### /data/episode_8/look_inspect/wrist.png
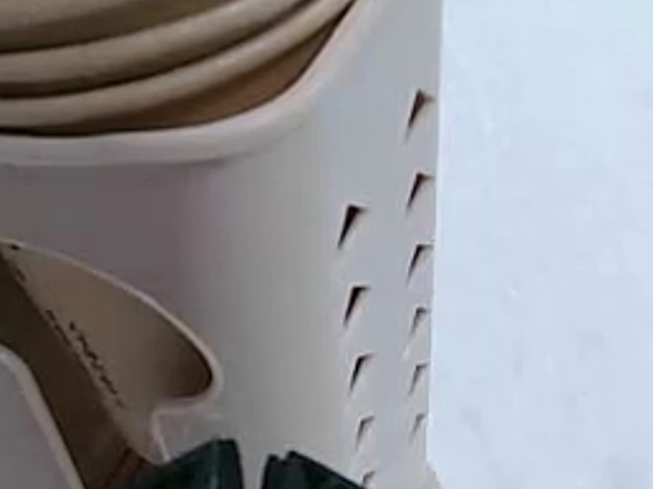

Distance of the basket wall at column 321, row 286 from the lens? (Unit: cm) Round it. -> About 15 cm
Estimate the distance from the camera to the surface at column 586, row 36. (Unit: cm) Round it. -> About 39 cm
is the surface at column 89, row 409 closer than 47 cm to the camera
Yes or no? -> Yes
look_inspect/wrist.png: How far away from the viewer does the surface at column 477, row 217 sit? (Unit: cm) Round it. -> About 34 cm
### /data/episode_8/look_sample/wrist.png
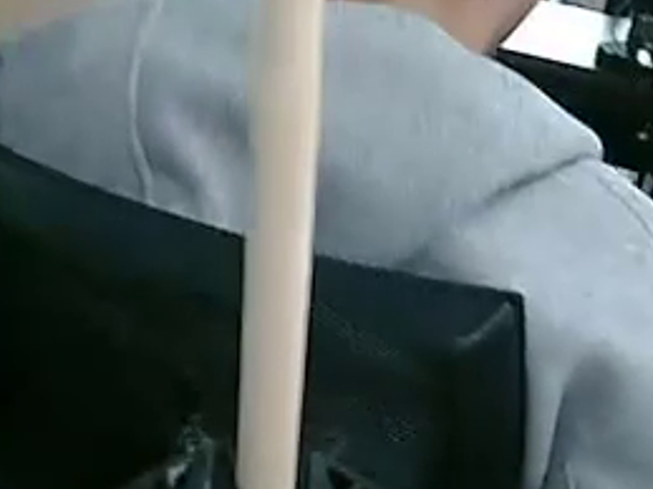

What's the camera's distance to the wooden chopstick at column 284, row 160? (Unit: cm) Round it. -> About 13 cm
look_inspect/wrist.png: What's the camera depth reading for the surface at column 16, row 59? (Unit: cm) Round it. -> About 12 cm
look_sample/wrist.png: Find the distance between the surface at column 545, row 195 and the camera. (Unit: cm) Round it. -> About 52 cm
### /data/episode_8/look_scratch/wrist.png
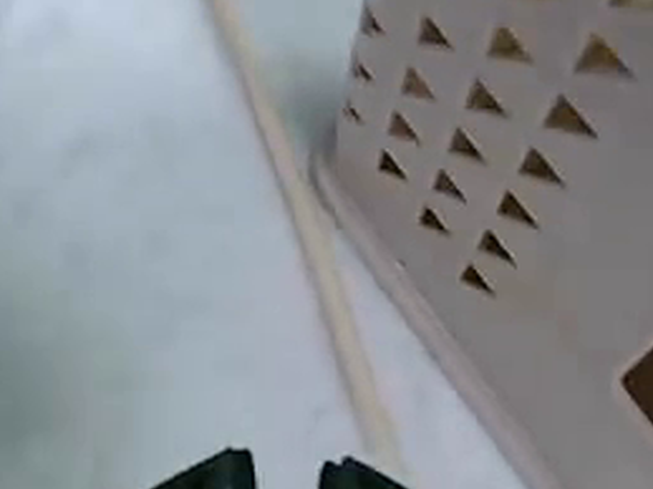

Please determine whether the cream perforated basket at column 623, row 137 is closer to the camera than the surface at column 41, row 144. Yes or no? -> Yes
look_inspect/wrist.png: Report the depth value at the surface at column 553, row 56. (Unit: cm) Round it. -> About 39 cm
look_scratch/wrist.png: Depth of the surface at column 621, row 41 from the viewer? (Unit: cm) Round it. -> About 16 cm
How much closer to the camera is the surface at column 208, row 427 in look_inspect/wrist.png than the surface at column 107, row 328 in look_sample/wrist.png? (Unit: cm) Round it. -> 43 cm
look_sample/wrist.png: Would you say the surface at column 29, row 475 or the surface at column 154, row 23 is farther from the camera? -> The surface at column 29, row 475
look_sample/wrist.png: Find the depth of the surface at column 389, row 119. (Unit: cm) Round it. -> About 52 cm
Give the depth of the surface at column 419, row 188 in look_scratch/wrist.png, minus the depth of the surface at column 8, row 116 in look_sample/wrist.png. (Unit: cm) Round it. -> -36 cm
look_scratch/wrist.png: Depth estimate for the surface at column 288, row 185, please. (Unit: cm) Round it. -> About 28 cm
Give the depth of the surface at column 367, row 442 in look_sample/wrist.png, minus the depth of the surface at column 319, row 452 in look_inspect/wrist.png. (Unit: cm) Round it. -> 38 cm
